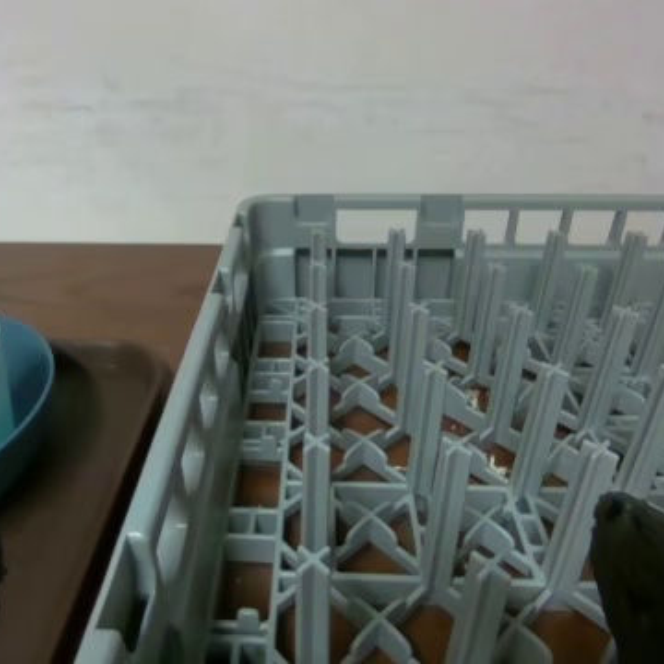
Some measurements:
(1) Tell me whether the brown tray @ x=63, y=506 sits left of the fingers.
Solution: yep
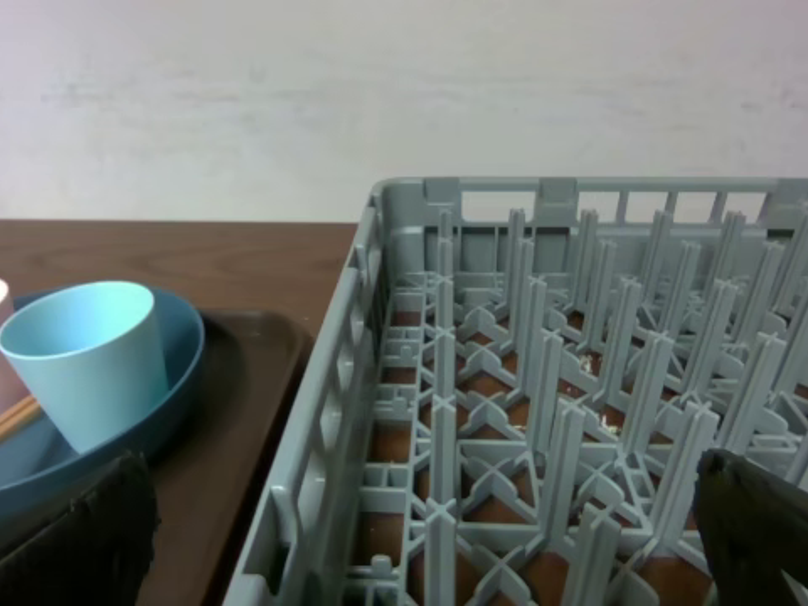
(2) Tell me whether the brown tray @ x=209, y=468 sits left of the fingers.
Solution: yep
